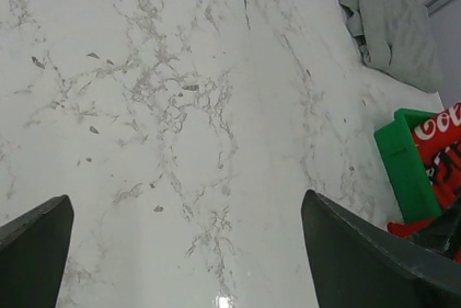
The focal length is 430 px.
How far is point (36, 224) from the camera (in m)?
0.115
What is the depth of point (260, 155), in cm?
55.0
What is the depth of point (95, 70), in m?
0.467
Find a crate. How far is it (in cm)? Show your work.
Location: (418, 205)
Opposite edges: (402, 108), (412, 222)
Apparent size = sqrt((412 - 402)**2 + (222 - 108)**2) = 114 px
Physical size ~ 17.4 cm
Depth = focal length * physical size / apparent size = 430 * 17.4 / 114 = 65.6 cm
